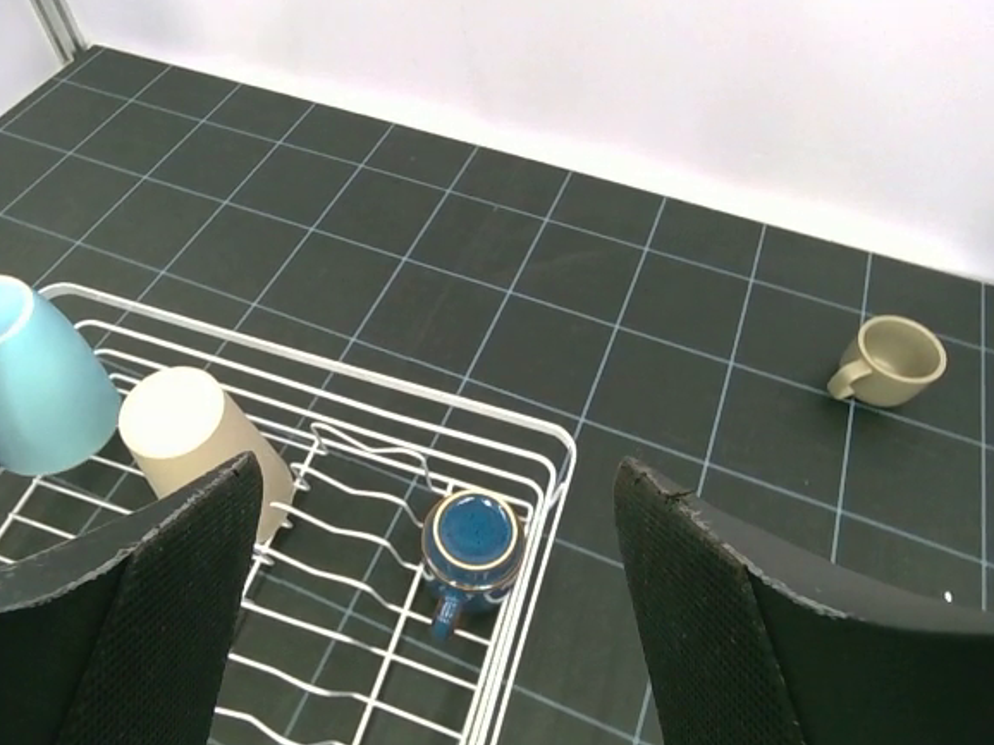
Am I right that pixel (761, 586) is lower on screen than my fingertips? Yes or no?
Yes.
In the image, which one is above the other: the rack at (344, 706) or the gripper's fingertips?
The gripper's fingertips.
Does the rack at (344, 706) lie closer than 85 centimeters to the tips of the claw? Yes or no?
Yes.
